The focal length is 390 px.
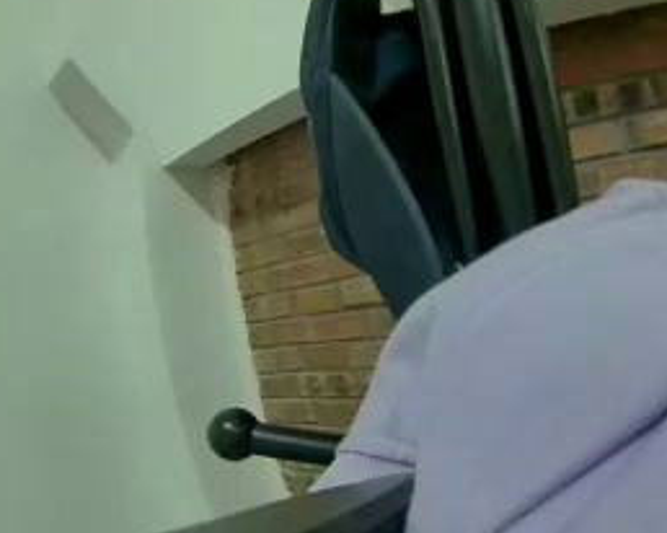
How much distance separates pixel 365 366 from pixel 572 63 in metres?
0.624

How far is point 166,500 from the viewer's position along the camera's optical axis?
81.6 cm

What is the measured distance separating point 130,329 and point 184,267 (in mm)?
177

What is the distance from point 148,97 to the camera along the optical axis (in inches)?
34.00

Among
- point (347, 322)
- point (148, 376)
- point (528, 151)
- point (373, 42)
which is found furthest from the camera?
point (148, 376)

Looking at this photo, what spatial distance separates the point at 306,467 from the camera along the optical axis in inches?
33.63

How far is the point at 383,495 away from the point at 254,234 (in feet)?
2.796

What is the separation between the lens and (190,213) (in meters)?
0.904

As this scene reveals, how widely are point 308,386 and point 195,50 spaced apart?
725 millimetres

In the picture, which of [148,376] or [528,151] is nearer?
[528,151]

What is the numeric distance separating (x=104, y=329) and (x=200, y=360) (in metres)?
0.231

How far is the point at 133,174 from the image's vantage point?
85.3cm

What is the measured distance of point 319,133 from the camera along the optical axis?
0.171 m

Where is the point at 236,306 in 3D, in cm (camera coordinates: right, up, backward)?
(-22.7, -9.1, -94.4)

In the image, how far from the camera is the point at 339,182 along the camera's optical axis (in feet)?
0.534

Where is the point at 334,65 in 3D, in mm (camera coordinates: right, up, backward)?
(-3, 83, -157)

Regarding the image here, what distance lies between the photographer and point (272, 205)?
2.831 ft

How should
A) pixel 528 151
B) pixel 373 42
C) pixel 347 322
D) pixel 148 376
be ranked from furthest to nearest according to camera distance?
pixel 148 376, pixel 347 322, pixel 373 42, pixel 528 151

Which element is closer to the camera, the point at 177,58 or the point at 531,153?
the point at 531,153

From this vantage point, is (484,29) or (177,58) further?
(177,58)

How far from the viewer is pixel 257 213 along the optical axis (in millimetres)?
896

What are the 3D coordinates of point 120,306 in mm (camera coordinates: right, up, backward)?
(-471, -82, -868)

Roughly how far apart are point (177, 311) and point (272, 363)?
231mm
